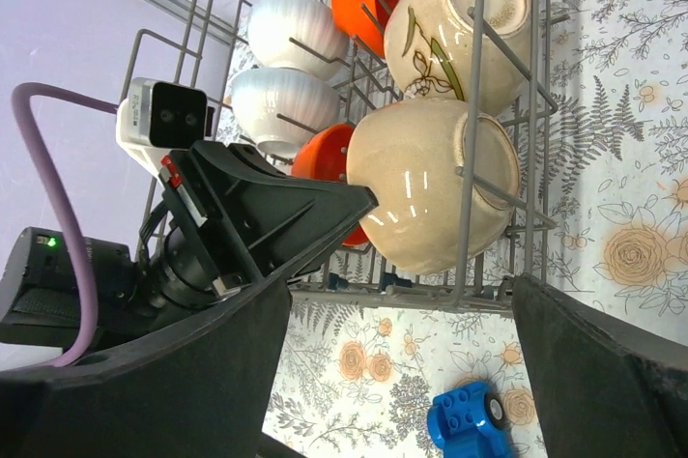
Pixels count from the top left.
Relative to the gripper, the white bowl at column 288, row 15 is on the left.
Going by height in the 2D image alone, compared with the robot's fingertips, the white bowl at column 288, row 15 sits higher.
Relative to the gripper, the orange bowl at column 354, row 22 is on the left.
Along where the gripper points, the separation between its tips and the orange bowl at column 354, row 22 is 0.339 meters.
